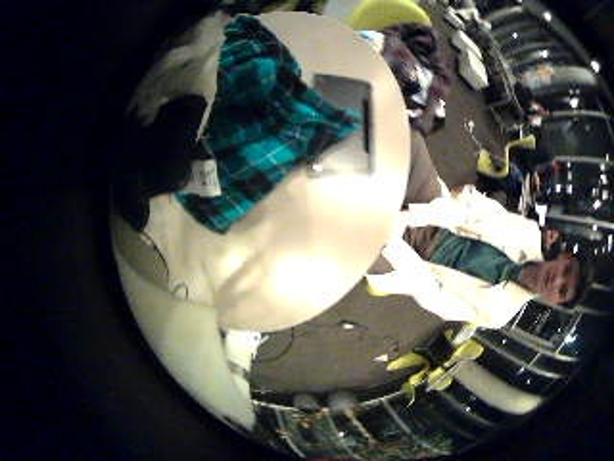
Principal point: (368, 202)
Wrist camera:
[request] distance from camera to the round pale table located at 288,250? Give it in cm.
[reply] 24.5 cm
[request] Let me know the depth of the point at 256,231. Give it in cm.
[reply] 21.8 cm
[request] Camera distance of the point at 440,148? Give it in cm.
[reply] 137.4 cm
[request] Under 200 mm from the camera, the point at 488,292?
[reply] no
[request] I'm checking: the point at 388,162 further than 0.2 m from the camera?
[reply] yes
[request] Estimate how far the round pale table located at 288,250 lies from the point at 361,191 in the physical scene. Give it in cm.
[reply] 18.6 cm
